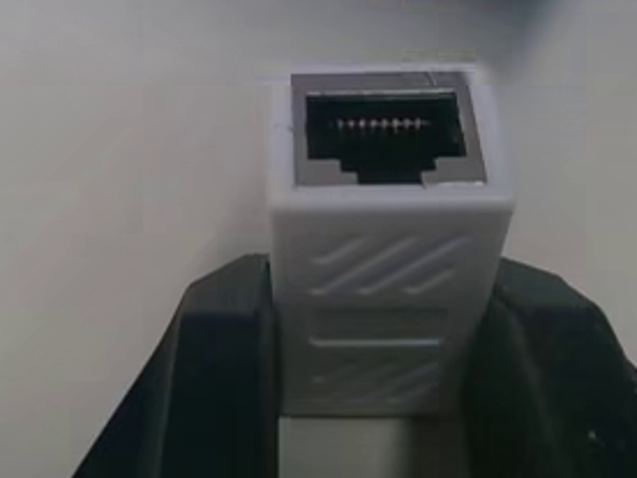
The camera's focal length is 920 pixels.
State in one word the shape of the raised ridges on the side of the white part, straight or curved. Straight
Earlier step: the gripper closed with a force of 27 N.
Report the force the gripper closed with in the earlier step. The gripper closed with a force of 27 N.
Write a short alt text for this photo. A white plastic network coupler sits between two dark gripper fingers above a pale surface.
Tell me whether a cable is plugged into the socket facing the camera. No, it's empty.
Compute the depth of the tiny white boxy plastic coupler at x=384, y=229 in camera coordinates. Round it. Reply in plain English. 8 centimetres, roughly.
For this image, is the surface at x=416, y=287 less than 4 centimetres away from the camera? Yes or no? No
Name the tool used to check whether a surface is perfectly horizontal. A spirit level
